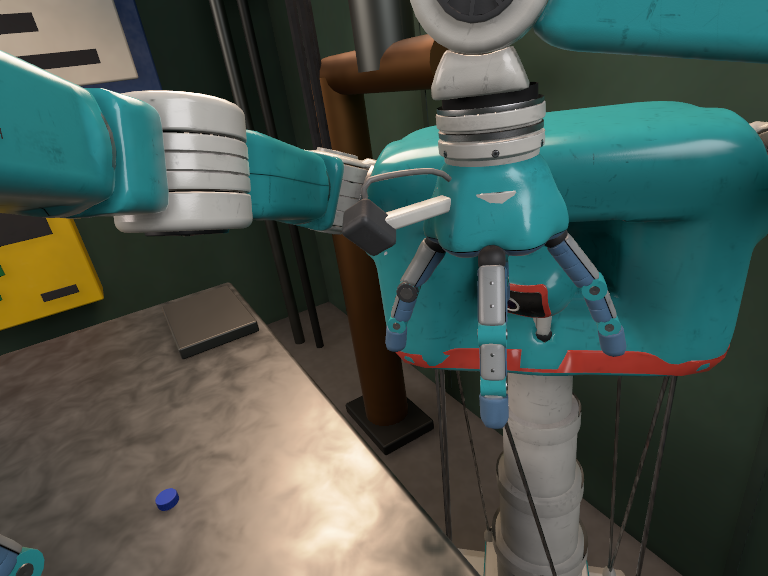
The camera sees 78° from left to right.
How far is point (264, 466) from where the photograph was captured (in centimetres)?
67.8

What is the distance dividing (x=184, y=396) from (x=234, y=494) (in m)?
0.29

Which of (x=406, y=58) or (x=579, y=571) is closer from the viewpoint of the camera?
(x=579, y=571)

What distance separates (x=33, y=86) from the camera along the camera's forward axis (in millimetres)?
193

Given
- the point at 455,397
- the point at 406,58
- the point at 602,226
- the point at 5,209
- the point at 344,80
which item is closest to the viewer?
the point at 5,209

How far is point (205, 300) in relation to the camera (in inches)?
46.44

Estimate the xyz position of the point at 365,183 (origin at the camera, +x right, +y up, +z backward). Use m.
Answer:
(-0.009, 0.053, -0.237)

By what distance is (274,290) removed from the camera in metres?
2.90

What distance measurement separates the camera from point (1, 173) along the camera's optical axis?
0.17 m

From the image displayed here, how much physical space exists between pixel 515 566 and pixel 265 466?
0.50m

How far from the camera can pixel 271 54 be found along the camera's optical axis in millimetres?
2487

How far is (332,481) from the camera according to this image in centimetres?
63.6

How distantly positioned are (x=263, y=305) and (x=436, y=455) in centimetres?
155.0

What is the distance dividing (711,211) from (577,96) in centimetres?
73.1

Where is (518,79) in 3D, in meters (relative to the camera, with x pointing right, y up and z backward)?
(0.065, 0.101, -0.228)

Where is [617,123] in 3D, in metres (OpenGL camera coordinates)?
(0.248, 0.175, -0.499)

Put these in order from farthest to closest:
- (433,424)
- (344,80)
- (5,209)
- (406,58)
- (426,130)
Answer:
(433,424) > (344,80) > (406,58) > (426,130) > (5,209)

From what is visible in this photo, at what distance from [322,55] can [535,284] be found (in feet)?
6.34

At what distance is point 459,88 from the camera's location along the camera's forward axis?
236 mm

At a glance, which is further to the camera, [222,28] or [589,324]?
[222,28]

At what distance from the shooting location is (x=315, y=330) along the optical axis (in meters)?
2.56

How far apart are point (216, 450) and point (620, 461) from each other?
1.15 metres

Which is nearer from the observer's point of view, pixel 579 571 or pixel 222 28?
pixel 579 571
